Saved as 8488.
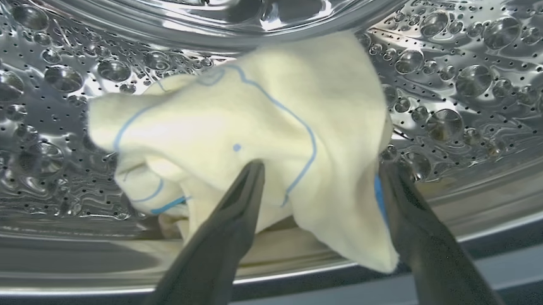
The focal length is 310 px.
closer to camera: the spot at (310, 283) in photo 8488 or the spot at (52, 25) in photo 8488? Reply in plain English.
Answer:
The spot at (310, 283) in photo 8488.
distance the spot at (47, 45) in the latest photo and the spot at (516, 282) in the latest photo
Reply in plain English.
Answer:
Approximately 0.341 metres.
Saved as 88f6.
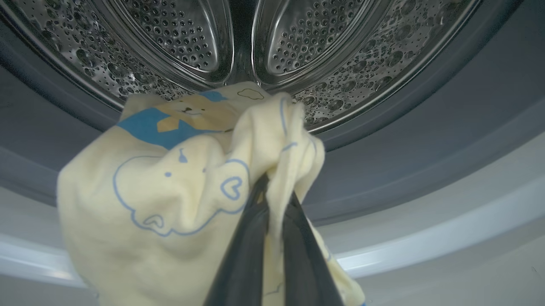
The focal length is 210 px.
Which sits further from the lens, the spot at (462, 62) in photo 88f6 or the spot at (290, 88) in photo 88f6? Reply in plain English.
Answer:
My answer is the spot at (290, 88) in photo 88f6.
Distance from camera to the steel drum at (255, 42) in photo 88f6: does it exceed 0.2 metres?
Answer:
yep
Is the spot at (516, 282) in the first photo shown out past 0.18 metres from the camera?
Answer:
nope
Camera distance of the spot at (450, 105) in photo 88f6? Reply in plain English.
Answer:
Around 0.124 metres.
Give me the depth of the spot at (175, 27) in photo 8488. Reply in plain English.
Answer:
The spot at (175, 27) in photo 8488 sits about 0.336 metres away.
